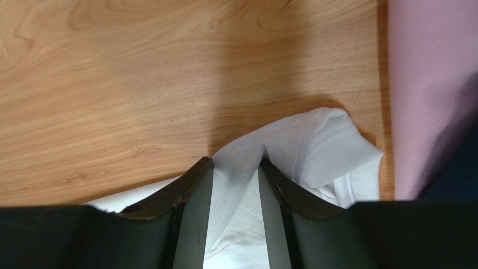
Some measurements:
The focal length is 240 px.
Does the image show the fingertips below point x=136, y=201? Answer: No
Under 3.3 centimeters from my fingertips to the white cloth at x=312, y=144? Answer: No
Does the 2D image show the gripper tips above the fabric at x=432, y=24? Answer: No
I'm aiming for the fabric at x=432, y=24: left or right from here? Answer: Right
